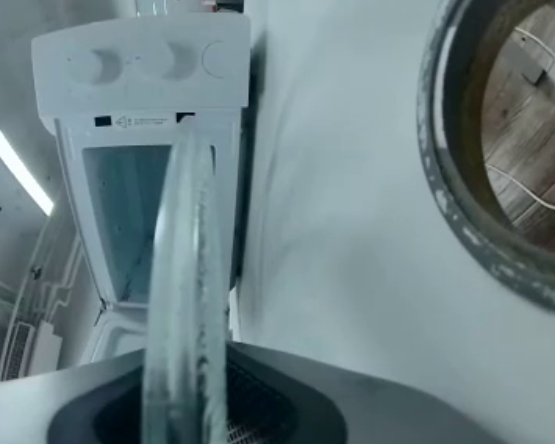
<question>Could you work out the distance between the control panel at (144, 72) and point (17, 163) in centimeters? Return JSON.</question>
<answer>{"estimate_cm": 281.1}</answer>
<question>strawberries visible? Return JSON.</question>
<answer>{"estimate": false}</answer>
